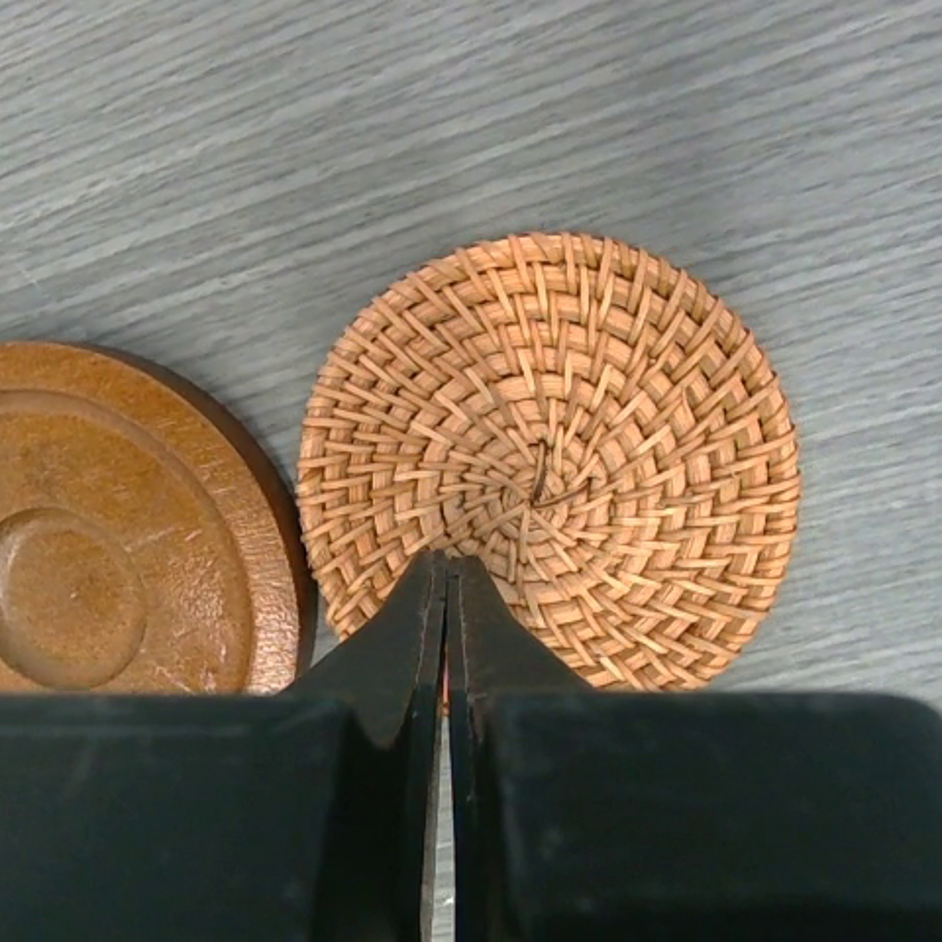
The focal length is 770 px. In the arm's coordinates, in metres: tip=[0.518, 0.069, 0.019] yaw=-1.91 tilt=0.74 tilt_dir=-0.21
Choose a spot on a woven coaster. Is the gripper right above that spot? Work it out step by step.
Woven coaster: at (577, 444)
Where the gripper would land: (451, 560)
Offset right in the picture: about 0.025 m
Offset up in the picture: about 0.026 m
Picture right, in the arm's axes = (cos(yaw), sin(yaw)) = (cos(-1.91), sin(-1.91)) = (-0.333, -0.943)
Picture up, in the arm's axes = (-sin(yaw), cos(yaw)) = (0.943, -0.333)
Move = offset right * picture right + offset up * picture up = 0.025 * (-0.333, -0.943) + 0.026 * (0.943, -0.333) = (0.016, -0.032) m
Target = tip + move = (0.518, 0.069) + (0.016, -0.032) = (0.534, 0.037) m
Length of the move = sqrt(0.016^2 + (-0.032)^2) = 0.036 m
Lined up (within 0.02 m)? 0.036 >= 0.02, so no
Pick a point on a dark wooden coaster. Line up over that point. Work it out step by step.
Dark wooden coaster: at (46, 532)
Where the gripper would land: (451, 560)
Offset right in the picture: about -0.085 m
Offset up in the picture: about 0.006 m
Picture right, in the arm's axes = (cos(yaw), sin(yaw)) = (cos(-1.91), sin(-1.91)) = (-0.333, -0.943)
Picture up, in the arm's axes = (-sin(yaw), cos(yaw)) = (0.943, -0.333)
Move = offset right * picture right + offset up * picture up = -0.085 * (-0.333, -0.943) + 0.006 * (0.943, -0.333) = (0.034, 0.078) m
Target = tip + move = (0.518, 0.069) + (0.034, 0.078) = (0.552, 0.147) m
Length of the move = sqrt(0.034^2 + 0.078^2) = 0.085 m
Lined up to begin with (within 0.02 m)? 0.085 >= 0.02, so no
